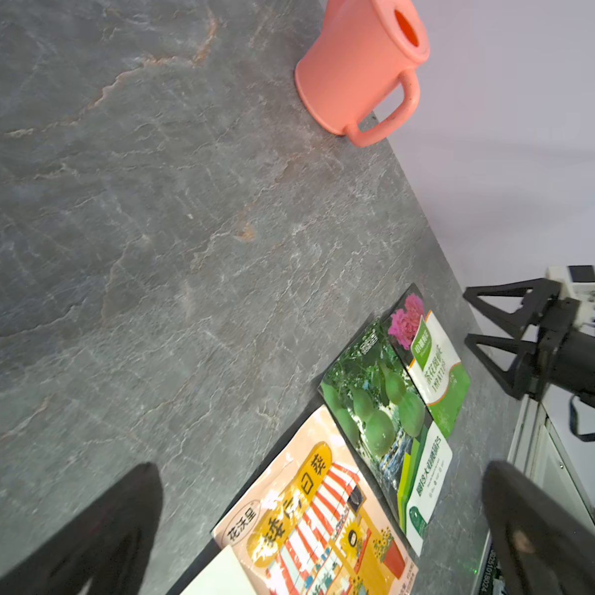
Input: Compute the up-down displacement of the orange shop-drawing seed packet at <315, 519> from the gripper's pointing axis in the gripper frame. [centimetres] Round it.
Output: Moving 16cm down aligns it.
Input: Along the line the hand is pointing, how far ahead of the fingertips does the orange shop-drawing seed packet at <315, 519> lie, in centimetres? Round it.
Output: Something like 9cm.
